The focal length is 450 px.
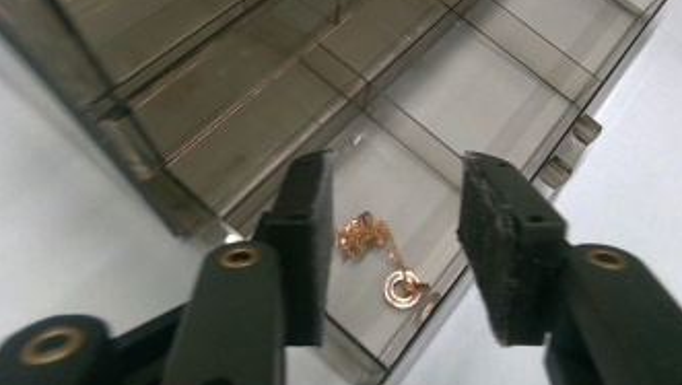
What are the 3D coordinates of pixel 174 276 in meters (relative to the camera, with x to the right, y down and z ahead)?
(-0.055, 0.028, 0.152)

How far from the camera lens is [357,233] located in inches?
6.27

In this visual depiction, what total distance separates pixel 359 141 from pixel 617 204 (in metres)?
0.11

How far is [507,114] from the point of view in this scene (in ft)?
0.62

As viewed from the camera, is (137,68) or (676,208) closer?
(137,68)

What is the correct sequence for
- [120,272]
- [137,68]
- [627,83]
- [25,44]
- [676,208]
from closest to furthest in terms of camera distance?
[25,44] → [137,68] → [120,272] → [676,208] → [627,83]

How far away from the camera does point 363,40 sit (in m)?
0.19

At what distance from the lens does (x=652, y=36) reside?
21.4cm

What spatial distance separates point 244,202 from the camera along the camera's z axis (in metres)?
0.16

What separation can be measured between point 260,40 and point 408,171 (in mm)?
77

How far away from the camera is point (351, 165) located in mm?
173

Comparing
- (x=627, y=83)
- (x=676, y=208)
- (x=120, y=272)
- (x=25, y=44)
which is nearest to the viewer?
(x=25, y=44)

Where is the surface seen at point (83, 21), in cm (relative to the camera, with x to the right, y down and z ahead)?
(-4.3, -2.9, 7.8)

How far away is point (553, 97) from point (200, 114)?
15.2 centimetres

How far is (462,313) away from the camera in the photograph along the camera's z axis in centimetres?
15.3

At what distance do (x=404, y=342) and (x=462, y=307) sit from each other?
0.02 m

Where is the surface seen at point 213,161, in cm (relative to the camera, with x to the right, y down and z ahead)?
(-4.6, -1.1, 16.4)

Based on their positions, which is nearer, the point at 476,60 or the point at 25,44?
the point at 25,44

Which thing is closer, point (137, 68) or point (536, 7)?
point (137, 68)

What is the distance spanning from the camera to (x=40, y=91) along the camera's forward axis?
0.581 ft

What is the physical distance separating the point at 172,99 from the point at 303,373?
0.09m

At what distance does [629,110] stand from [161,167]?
195 millimetres

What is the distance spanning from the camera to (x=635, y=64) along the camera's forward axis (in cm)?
20.6
